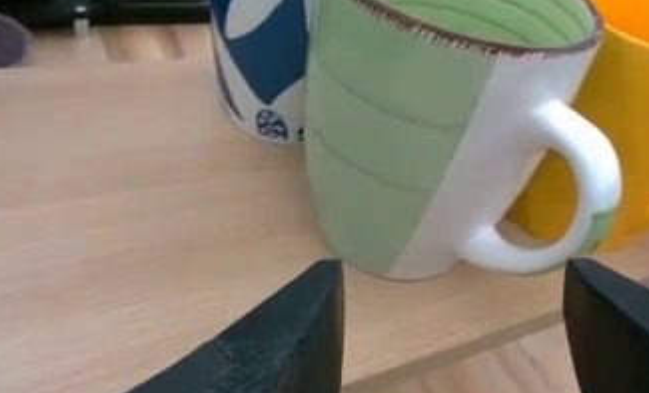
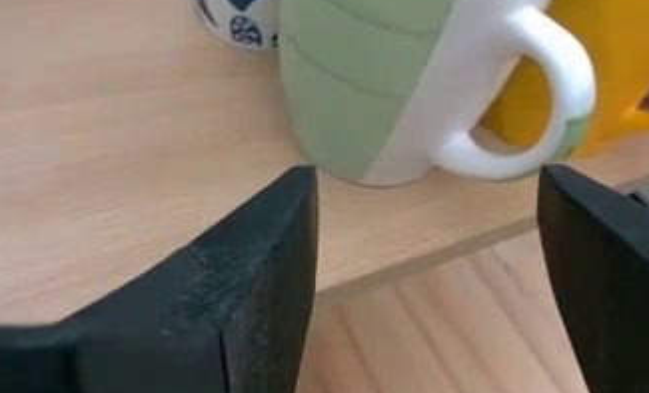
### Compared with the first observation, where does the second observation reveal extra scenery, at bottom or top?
Bottom.

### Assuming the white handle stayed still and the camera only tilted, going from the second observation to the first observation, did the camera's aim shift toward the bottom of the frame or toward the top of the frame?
Toward the top of the frame.

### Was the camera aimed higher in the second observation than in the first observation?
No.

